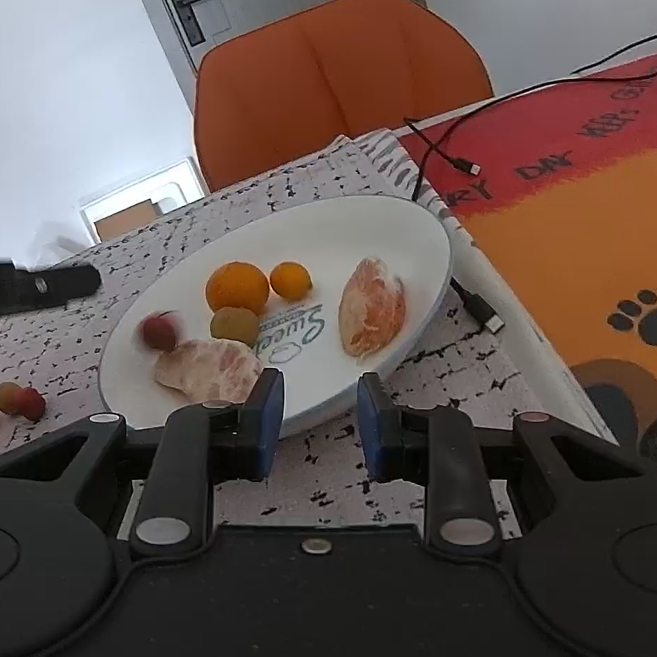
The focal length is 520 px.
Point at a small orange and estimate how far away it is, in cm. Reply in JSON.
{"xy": [238, 284], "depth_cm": 30.6}
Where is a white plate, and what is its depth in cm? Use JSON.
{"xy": [334, 234], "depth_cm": 34.3}
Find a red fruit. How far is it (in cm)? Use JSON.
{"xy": [30, 402], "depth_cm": 31.3}
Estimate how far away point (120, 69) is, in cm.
161.6
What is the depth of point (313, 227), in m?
0.353
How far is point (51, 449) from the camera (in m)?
0.075
